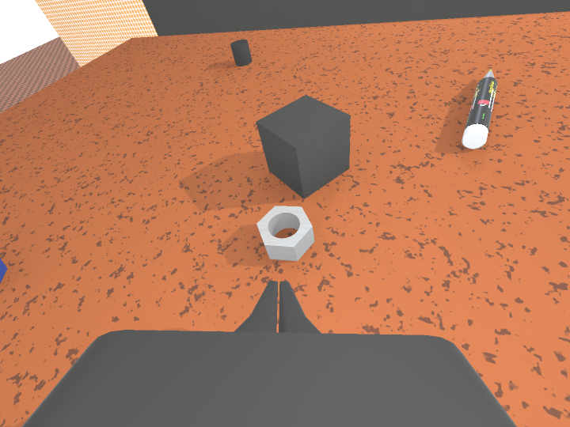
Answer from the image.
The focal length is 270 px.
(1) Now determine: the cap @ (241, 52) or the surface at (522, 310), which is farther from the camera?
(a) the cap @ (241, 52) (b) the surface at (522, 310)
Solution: (a) the cap @ (241, 52)
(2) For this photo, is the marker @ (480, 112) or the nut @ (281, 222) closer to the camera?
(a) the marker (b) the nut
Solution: (b) the nut
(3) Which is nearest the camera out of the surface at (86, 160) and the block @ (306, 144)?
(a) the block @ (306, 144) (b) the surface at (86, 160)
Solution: (a) the block @ (306, 144)
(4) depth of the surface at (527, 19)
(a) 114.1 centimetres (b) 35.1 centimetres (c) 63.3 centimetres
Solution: (b) 35.1 centimetres
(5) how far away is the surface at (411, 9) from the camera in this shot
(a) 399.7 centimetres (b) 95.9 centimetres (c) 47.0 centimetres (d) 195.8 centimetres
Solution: (c) 47.0 centimetres
